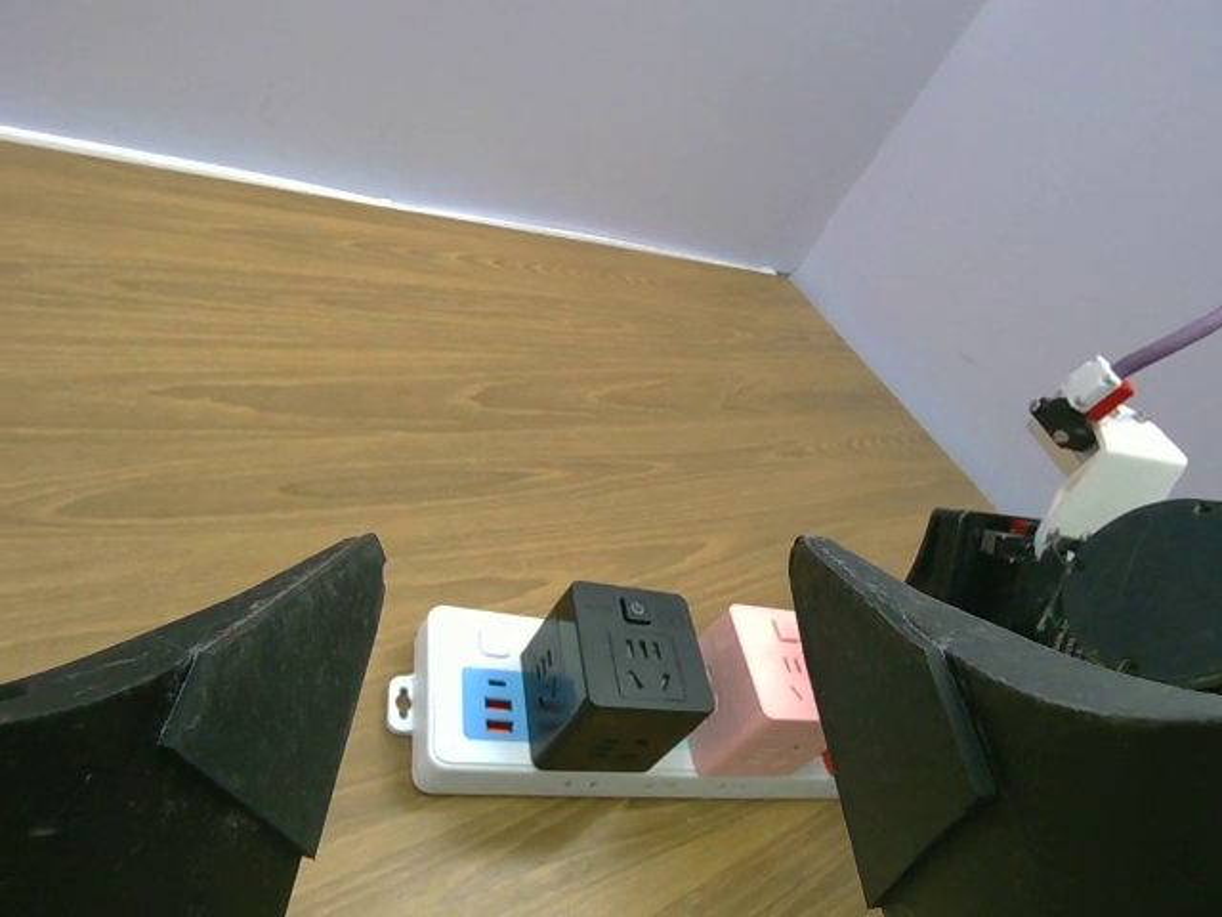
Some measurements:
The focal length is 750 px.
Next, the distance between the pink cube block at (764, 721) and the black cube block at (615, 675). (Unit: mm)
72 mm or so.

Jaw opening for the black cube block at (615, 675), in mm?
That'd be about 80 mm.

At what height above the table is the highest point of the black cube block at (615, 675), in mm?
Its top is 91 mm up.

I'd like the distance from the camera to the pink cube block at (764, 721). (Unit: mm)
Looks like 317 mm.

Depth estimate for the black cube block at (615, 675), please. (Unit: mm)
Roughly 295 mm from the viewpoint.

